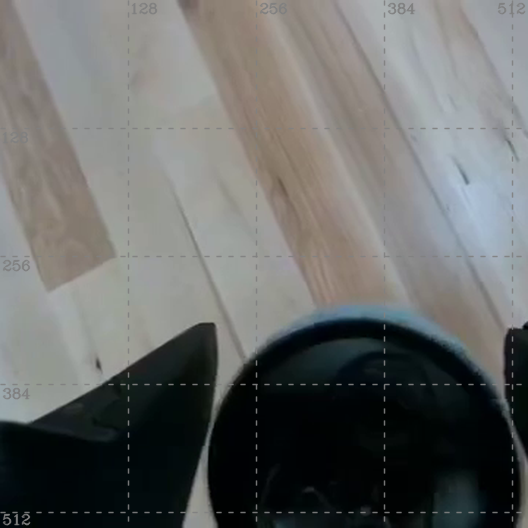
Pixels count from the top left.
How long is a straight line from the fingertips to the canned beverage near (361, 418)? ~17 millimeters
